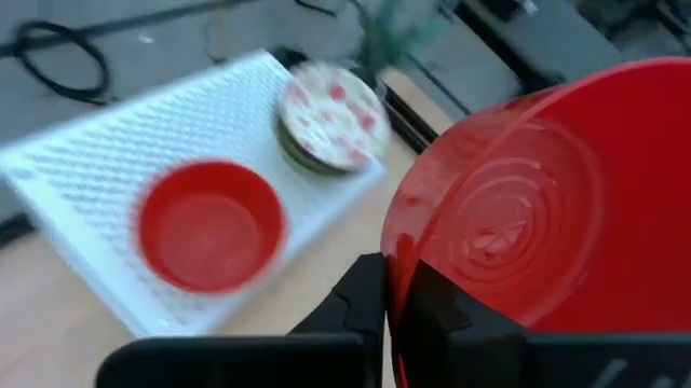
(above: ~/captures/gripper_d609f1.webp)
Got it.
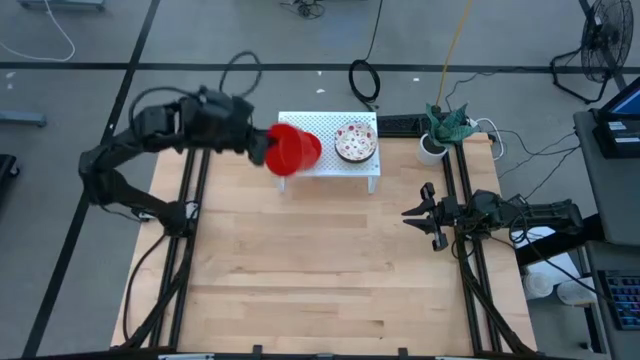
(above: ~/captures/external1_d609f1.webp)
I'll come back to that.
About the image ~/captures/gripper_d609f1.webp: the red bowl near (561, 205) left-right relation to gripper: Right.
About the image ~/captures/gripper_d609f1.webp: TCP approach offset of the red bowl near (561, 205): 33 mm.
